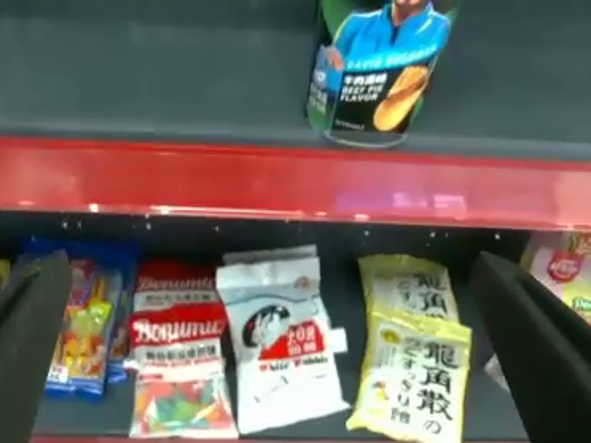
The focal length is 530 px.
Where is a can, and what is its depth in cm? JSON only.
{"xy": [381, 37], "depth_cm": 24.8}
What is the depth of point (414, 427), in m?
0.613
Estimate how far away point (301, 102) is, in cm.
31.4
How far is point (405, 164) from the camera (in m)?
0.291
